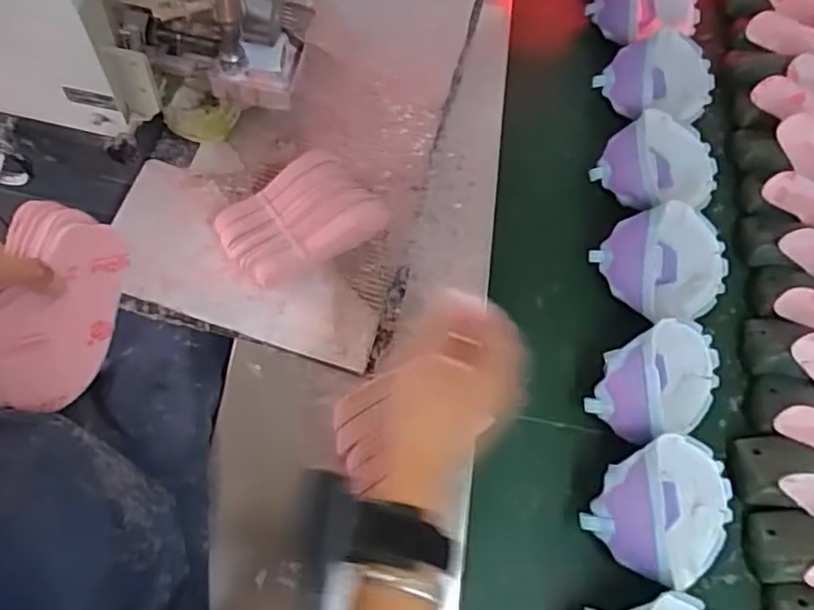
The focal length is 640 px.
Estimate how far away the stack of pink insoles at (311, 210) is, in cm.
63.5
